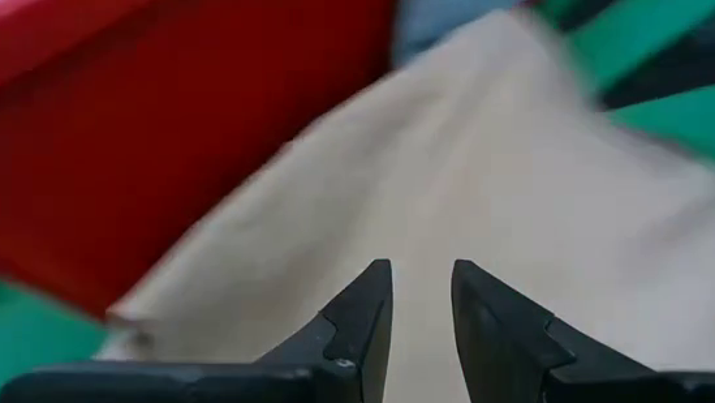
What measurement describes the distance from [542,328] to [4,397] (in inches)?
2.68

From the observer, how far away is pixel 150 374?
3.6 cm

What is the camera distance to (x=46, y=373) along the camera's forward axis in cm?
3.6

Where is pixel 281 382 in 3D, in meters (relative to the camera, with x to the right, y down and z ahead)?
(-0.006, 0.015, 0.035)

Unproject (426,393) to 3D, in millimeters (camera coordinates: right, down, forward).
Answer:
(31, 86, 187)

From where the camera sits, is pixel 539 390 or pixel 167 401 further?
pixel 539 390

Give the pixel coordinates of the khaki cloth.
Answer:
(496, 189)

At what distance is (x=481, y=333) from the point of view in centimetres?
7.9

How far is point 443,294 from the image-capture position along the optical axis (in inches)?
7.88

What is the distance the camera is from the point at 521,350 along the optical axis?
0.204 feet

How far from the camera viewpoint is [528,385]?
60 mm

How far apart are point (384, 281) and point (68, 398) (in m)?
0.062

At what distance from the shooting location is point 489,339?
75 millimetres

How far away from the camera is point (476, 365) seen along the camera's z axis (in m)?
0.083

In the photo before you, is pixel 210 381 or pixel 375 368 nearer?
pixel 210 381

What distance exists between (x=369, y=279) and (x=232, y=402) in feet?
0.183
